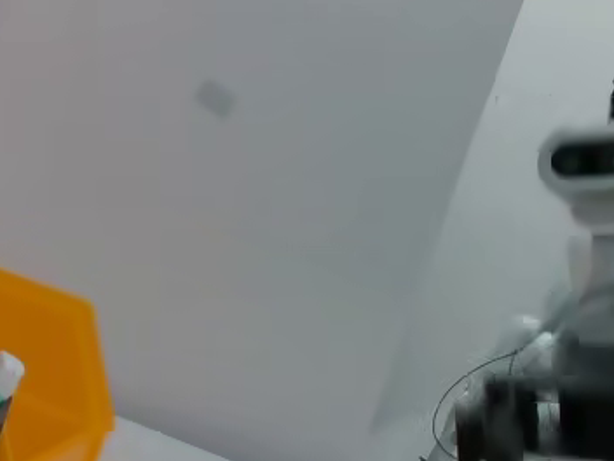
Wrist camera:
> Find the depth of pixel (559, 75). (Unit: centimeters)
248.8 cm.
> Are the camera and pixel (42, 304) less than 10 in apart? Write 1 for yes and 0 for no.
0
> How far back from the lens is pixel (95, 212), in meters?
0.852 m.
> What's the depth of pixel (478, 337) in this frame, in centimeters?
250.3 cm.
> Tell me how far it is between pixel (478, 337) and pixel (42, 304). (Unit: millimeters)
2029 mm.
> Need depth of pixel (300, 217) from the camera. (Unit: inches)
33.0 in.
